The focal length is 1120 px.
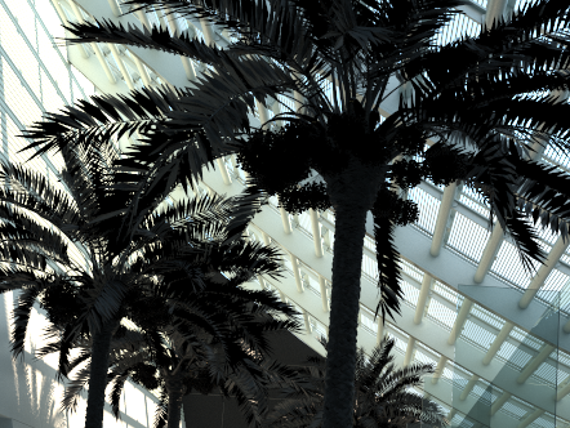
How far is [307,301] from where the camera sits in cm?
3333

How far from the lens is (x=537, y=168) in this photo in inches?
354

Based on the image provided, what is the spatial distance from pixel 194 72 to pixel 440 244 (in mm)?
5776

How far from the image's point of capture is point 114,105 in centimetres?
956

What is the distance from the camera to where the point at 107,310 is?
521 inches

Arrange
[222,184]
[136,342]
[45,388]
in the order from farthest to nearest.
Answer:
[222,184] → [45,388] → [136,342]

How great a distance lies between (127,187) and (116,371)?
10880mm

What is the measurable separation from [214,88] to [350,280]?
2.01m

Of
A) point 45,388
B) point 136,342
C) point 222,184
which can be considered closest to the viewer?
point 136,342

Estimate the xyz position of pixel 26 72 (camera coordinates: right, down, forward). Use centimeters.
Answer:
(-524, -280, 2433)

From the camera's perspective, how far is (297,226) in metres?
28.1

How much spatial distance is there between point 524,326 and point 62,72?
78.9 feet

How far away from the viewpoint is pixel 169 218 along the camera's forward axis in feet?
50.0

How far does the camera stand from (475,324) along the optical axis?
542 cm

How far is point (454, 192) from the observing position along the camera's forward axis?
17.5 meters

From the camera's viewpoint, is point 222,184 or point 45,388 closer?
point 45,388

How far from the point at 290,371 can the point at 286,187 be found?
12078 millimetres

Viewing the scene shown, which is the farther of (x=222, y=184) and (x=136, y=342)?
(x=222, y=184)

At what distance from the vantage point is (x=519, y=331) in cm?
539

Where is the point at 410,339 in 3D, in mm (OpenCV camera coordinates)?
(3237, 3235, 28763)

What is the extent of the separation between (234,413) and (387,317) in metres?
13.7

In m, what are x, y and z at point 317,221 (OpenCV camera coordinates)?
(0.72, 0.18, 24.61)
